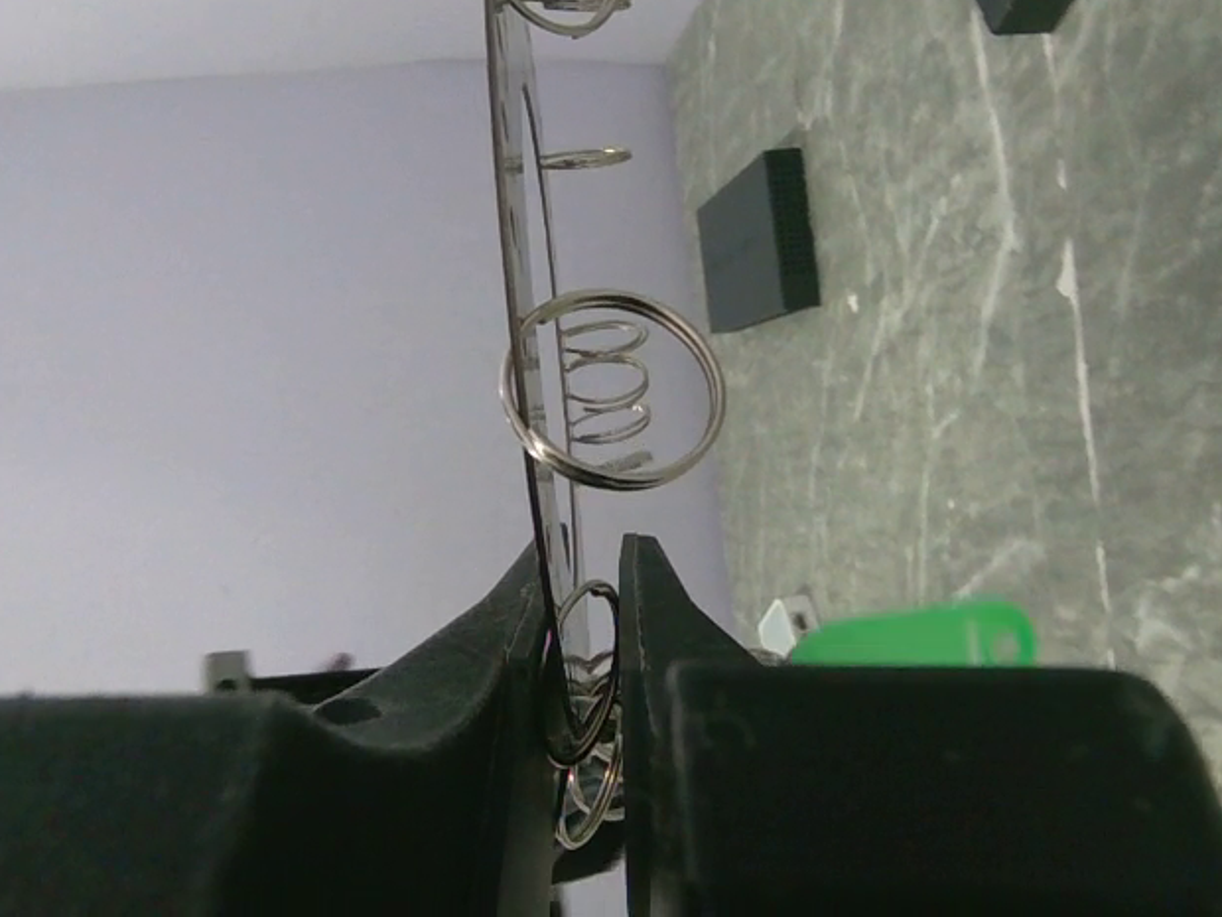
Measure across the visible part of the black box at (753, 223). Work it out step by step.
Physical size ≈ 9.9 cm
Edge pixels: (746, 169), (766, 319)
Size in the image = √((766 − 746)² + (319 − 169)²) = 151 px
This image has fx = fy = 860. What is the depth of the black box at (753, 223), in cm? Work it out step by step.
Depth = focal length × physical size ÷ size in the image = 860 × 9.9 ÷ 151 = 56.4 cm
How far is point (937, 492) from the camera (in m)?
0.434
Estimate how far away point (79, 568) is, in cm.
72.3
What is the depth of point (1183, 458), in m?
0.281
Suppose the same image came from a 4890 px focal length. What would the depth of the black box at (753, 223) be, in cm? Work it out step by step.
Depth = focal length × physical size ÷ size in the image = 4890 × 9.9 ÷ 151 = 320.6 cm
